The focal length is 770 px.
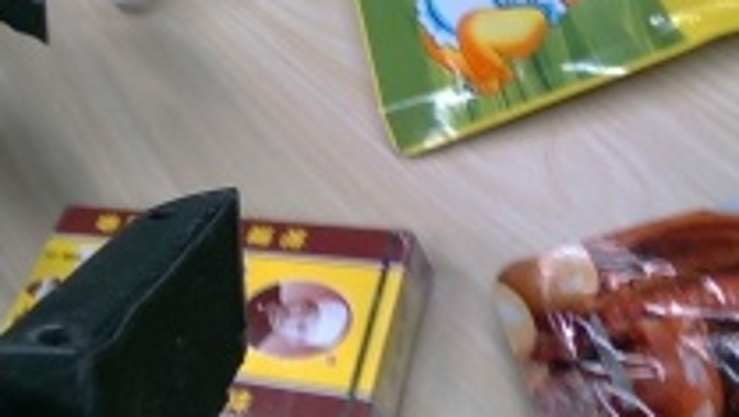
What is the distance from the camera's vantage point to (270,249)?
0.23 m

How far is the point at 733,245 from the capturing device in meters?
0.20

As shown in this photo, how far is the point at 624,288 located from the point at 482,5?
10.8 cm

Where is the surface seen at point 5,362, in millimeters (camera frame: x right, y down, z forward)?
(-29, 12, 67)

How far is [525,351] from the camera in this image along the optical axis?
202 millimetres

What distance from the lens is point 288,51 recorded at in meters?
0.30

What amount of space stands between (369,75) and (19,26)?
0.371 ft

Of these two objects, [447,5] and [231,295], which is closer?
[231,295]

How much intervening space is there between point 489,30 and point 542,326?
0.10m

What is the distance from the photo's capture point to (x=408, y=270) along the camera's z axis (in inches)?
8.29

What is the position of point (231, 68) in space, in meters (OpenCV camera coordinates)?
(-0.053, -0.055, 0.306)

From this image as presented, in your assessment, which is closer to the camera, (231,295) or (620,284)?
(231,295)

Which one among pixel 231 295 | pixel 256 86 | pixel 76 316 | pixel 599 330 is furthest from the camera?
pixel 256 86

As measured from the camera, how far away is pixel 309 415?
19.6 cm

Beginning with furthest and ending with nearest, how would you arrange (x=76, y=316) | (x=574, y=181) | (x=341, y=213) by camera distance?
(x=341, y=213)
(x=574, y=181)
(x=76, y=316)

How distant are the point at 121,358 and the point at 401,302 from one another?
0.14 metres

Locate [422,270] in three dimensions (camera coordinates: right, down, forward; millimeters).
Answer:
(16, 18, 223)

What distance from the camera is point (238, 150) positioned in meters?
0.28

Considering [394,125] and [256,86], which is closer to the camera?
[394,125]

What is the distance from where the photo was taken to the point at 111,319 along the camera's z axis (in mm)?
71

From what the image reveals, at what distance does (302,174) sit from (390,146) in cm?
3.2

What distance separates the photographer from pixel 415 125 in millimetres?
253

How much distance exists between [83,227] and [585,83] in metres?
0.17
